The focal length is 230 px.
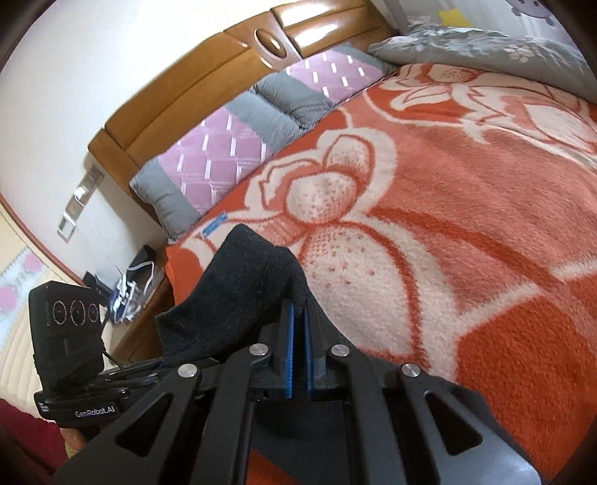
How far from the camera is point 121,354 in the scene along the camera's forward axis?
630mm

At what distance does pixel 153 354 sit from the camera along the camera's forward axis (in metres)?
0.691

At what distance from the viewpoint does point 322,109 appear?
726 mm

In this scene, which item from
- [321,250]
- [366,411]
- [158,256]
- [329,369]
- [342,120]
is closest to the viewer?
[366,411]

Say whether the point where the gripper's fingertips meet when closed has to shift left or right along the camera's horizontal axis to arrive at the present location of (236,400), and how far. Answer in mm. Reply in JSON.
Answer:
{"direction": "left", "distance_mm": 18}

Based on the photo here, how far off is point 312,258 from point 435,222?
7.24 inches

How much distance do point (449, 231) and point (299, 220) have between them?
0.862 feet

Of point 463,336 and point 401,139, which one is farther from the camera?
point 401,139

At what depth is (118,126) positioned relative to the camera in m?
0.611

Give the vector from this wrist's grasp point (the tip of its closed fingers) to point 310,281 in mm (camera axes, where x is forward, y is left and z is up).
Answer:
(188, -19, -14)

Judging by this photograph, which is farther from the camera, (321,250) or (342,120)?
(342,120)

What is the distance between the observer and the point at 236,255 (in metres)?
0.143

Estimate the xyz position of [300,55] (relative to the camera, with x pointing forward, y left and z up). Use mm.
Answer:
(800, -23, 887)

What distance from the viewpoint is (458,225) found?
234 millimetres

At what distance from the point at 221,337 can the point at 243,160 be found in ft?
2.252

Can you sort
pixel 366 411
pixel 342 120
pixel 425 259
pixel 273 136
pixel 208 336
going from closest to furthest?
1. pixel 366 411
2. pixel 208 336
3. pixel 425 259
4. pixel 342 120
5. pixel 273 136

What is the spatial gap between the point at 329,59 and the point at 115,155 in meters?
0.982

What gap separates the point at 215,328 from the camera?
13.4cm

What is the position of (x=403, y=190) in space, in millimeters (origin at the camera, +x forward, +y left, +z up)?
(322, -165, 85)

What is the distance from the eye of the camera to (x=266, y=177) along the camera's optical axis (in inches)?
25.51

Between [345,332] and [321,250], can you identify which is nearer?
[345,332]

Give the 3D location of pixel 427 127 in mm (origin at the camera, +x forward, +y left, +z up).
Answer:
(382, -276, 250)

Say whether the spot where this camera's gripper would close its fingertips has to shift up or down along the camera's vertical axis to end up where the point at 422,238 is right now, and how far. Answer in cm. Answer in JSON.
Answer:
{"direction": "up", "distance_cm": 4.5}

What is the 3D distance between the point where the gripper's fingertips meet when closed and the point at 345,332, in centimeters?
14.3

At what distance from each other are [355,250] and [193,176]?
62.4cm

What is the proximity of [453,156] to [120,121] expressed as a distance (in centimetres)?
105.7

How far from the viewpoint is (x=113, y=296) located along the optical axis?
2.717 ft
